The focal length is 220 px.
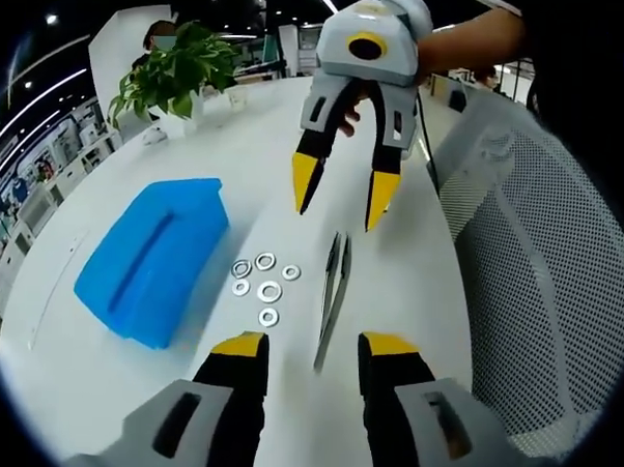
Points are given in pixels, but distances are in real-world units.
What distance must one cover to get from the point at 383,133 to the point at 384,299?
129mm

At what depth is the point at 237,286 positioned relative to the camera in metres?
0.173

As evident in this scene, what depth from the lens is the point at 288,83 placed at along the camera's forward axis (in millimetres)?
1075

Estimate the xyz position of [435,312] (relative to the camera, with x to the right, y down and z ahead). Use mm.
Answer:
(96, 61, 143)

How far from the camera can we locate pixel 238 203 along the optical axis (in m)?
0.253

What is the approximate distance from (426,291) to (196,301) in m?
0.193

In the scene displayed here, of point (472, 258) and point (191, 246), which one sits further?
point (472, 258)

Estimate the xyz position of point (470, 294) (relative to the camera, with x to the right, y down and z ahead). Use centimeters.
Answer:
(18.8, 7.2, 20.3)

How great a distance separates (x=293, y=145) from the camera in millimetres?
360

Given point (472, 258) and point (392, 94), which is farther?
point (472, 258)

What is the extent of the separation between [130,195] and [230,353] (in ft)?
1.368

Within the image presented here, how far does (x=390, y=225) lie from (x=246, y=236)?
0.145 m

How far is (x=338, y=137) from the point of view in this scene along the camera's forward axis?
377 millimetres

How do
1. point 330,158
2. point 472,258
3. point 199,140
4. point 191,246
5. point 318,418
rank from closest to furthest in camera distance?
point 318,418 → point 191,246 → point 472,258 → point 330,158 → point 199,140

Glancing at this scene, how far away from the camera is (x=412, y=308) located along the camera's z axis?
0.148 metres

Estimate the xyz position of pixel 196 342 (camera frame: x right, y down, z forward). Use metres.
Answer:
(-0.090, 0.084, 0.137)

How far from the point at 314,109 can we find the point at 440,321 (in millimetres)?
195

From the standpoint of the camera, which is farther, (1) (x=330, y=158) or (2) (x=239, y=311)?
(1) (x=330, y=158)

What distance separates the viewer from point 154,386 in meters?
0.105

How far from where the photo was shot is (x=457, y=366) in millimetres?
110

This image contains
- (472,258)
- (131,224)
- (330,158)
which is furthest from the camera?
(330,158)

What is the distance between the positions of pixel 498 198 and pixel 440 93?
490.6 centimetres

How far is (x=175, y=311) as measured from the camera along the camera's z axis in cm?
14.6
